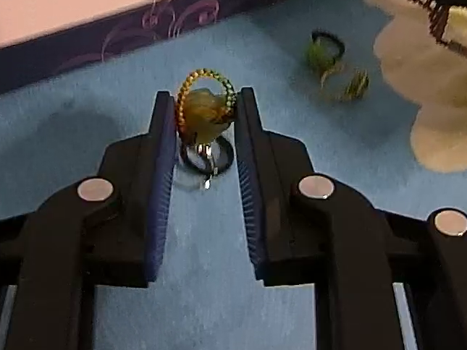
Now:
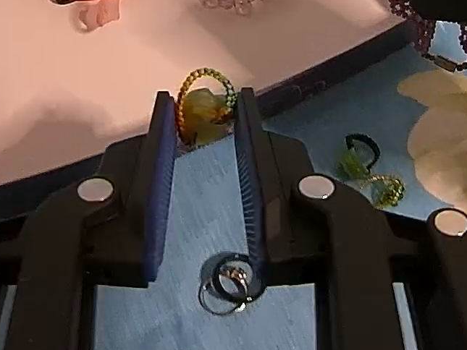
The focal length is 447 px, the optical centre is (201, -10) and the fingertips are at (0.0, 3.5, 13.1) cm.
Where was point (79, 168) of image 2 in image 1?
[59, 40]
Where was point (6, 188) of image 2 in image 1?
out of view
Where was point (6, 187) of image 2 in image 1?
out of view
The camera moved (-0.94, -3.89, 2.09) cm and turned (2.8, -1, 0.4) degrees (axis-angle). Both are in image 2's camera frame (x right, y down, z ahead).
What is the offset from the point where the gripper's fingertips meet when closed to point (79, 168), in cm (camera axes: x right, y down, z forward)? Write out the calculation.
Match in image 1: (59, 40)
Lens distortion: too large to triangulate
Depth: about 15.6 cm
Right of the camera: about -4.7 cm
Down from the camera: about 6.8 cm
Offset = (right, down, depth) - fingertips = (-4.7, 6.8, 15.6) - (0.0, 3.5, 13.1) = (-4.7, 3.3, 2.5) cm
Between the fingers? no
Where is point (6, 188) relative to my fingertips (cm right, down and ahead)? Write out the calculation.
Match in image 1: out of view, so can't triangulate
Depth: about 14.2 cm
Right of the camera: about -7.2 cm
Down from the camera: about 7.3 cm
Offset = (right, down, depth) - fingertips = (-7.2, 7.3, 14.2) - (0.0, 3.5, 13.1) = (-7.2, 3.8, 1.1) cm
Between the fingers? no
